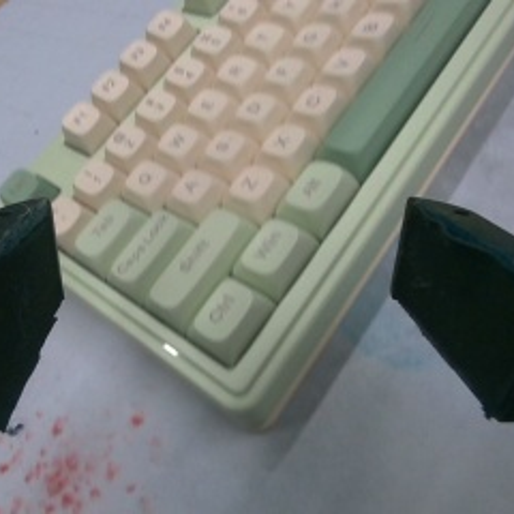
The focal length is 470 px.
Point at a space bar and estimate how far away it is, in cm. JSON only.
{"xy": [371, 121], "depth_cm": 14.7}
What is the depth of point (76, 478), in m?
0.154
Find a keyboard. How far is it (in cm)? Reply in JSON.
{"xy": [264, 125], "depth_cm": 16.3}
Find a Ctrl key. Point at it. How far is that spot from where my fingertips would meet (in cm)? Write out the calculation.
Where the fingertips would meet: pixel (224, 237), depth: about 10.8 cm
Ctrl key: pixel (232, 315), depth: about 13.0 cm
Forward = object depth - fingertip depth = 13.0 - 10.8 = 2.2 cm
Right of the fingertips: about 0.3 cm
Down from the fingertips: about 2.1 cm
Straight-line distance = sqrt(forward^2 + right^2 + down^2) = sqrt(2.2^2 + 0.3^2 + 2.1^2) = 3.1 cm
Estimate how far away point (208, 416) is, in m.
0.148
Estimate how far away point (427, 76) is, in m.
0.153
